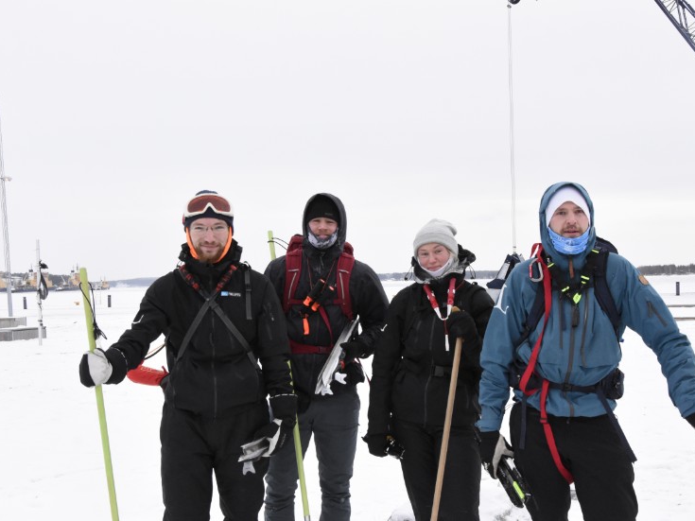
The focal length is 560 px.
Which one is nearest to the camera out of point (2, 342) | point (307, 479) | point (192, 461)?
point (192, 461)

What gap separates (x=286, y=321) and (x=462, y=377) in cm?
111

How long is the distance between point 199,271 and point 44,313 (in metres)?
31.4

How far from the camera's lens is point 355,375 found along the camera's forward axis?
346 cm

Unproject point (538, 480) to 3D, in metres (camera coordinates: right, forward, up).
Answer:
(0.88, 2.58, -1.02)

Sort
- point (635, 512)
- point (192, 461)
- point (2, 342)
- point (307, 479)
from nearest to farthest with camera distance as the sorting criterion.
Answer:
point (635, 512) < point (192, 461) < point (307, 479) < point (2, 342)

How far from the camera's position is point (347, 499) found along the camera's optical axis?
348 cm

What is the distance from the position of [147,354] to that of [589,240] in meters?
2.54

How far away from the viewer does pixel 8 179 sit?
1944cm

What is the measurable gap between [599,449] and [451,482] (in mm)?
898

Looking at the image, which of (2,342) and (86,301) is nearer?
(86,301)

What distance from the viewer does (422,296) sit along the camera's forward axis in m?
3.33

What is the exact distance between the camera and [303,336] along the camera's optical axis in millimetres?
3539

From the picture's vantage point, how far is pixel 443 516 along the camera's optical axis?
305 centimetres

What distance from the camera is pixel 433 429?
3.15 metres

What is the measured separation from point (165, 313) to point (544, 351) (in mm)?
1956

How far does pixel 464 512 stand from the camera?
3028 mm

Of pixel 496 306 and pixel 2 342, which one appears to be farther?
pixel 2 342

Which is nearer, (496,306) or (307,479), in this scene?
(496,306)

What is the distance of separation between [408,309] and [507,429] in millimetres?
3954

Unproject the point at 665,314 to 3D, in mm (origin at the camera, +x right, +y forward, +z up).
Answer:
(1388, 2447, -235)

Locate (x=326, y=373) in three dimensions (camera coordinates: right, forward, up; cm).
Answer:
(-13, 337, -68)

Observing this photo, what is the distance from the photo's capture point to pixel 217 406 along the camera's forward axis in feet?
9.50
